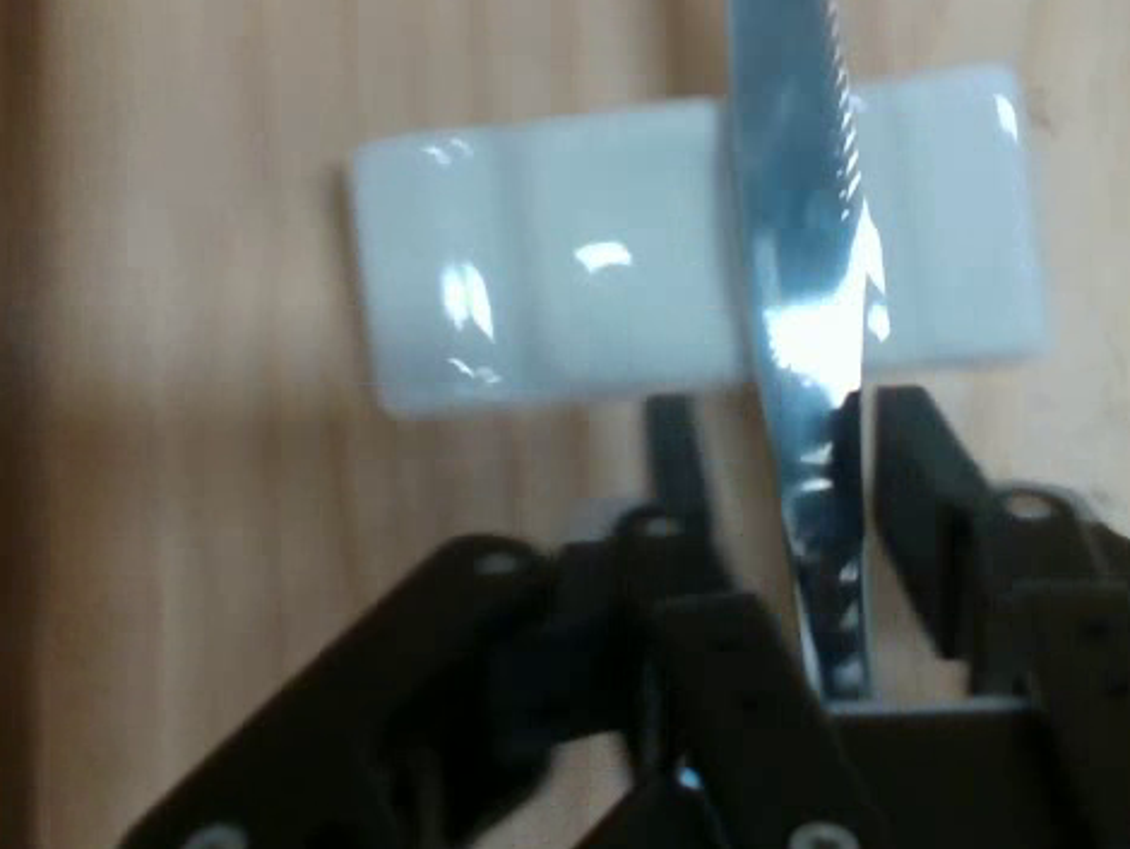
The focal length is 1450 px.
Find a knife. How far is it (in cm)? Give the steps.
Pixel: (792, 162)
Edge pixels: (731, 220), (865, 206)
Apparent span = sqrt((865 - 731)**2 + (220 - 206)**2) = 135 px
True span ~ 1.8 cm
Depth = focal length * true span / apparent span = 1450 * 1.8 / 135 = 19.3 cm
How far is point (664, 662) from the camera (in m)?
0.115
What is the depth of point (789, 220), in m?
0.197
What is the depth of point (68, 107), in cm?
25.0
